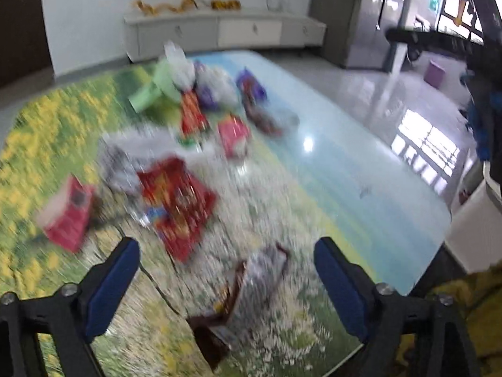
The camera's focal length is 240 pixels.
Prompt: For a two-finger grasp, how wide is the smaller red box at (233, 134)? (Unit: centimeters) Use a full sentence.
Response: The real width of the smaller red box at (233, 134) is roughly 3.6 centimetres.

Prompt: Which is further into the scene, the smaller red box at (233, 134) or the red snack bag at (178, 200)? Use a full sentence.
Response: Comparing how far the smaller red box at (233, 134) and the red snack bag at (178, 200) are from the camera, the farther is the smaller red box.

Prompt: How big is the smaller red box at (233, 134) along its longest side? (Unit: centimeters) Use a full sentence.
Response: Along its longest axis, the smaller red box at (233, 134) measures 5.4 centimetres.

